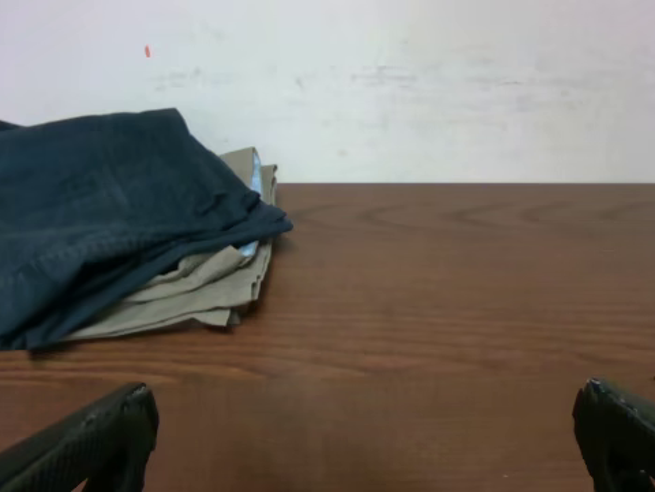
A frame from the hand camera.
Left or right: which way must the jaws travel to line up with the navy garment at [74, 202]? left
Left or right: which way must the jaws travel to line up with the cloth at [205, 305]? left
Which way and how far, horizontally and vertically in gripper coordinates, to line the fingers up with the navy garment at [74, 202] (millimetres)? left 270 millimetres; down 69 millimetres
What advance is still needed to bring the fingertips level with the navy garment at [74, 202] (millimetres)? approximately 308 millimetres
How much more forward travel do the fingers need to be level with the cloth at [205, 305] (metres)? approximately 0.216 metres
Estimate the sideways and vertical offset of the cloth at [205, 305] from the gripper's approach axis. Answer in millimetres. left 125 millimetres; down 118 millimetres
